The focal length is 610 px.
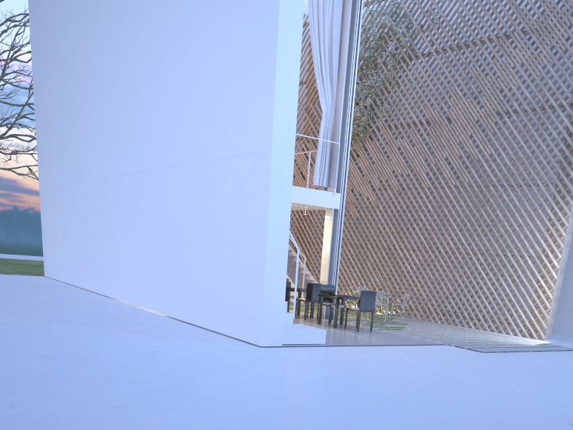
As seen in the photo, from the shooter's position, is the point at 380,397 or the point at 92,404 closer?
the point at 92,404

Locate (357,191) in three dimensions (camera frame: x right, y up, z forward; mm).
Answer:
(1042, 316, 9792)

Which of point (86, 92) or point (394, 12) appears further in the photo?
point (394, 12)

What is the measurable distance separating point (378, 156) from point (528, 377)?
18.1 ft

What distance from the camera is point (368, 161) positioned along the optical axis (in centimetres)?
968

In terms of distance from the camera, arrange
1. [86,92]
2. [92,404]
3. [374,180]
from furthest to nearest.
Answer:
[374,180]
[86,92]
[92,404]

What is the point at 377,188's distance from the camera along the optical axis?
9444 millimetres

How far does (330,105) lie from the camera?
7571 millimetres

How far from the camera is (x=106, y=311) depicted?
6.51m

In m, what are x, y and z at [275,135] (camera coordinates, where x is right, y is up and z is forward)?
(-0.08, 0.51, 4.87)

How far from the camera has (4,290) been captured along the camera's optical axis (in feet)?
26.1

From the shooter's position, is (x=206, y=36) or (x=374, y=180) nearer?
(x=206, y=36)

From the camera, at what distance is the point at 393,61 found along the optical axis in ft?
31.2

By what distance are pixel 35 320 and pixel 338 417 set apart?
356cm

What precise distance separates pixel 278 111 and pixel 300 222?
590 cm

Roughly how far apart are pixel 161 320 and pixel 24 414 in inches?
143

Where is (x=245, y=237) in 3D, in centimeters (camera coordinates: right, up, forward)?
(-32, -17, 510)

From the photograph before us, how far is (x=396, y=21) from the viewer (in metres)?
9.57

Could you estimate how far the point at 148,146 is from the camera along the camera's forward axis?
22.8 ft

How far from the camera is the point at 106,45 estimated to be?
320 inches

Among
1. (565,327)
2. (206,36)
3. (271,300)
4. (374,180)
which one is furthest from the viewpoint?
(374,180)

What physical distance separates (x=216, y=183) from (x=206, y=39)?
109 cm

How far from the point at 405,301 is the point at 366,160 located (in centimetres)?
213
